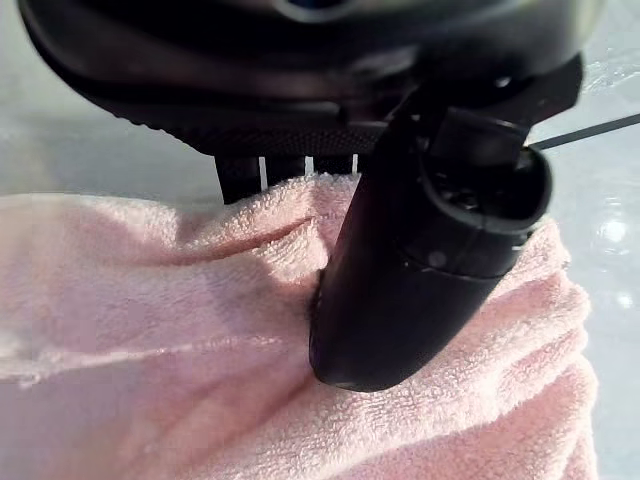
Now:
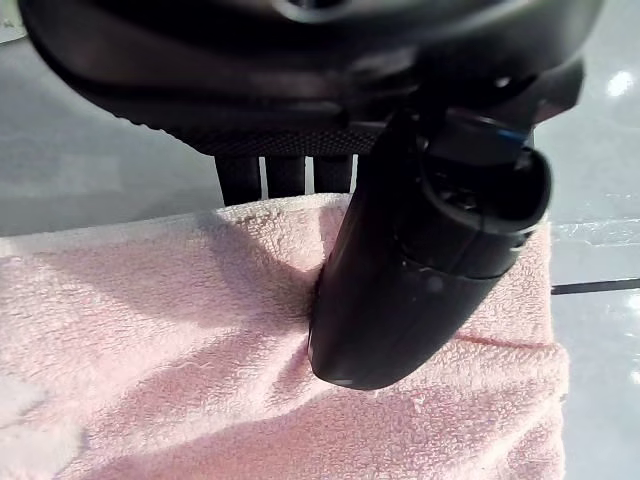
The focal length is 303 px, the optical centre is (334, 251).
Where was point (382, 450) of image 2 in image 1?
hidden
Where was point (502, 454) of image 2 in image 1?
hidden
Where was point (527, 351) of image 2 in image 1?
hidden
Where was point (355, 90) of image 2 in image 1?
on the gripper
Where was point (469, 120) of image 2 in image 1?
on the gripper
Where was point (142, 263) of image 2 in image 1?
hidden
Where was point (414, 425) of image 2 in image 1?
hidden
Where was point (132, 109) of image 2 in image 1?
on the gripper
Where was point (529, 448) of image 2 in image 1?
hidden
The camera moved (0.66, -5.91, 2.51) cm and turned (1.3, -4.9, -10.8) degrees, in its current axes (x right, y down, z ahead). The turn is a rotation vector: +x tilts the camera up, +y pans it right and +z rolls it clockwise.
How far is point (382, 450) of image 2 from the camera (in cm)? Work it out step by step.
Same point in image 1: hidden, so can't triangulate
Depth ≈ 10.9 cm
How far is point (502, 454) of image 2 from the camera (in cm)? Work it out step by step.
Same point in image 1: hidden, so can't triangulate
Depth ≈ 11.3 cm
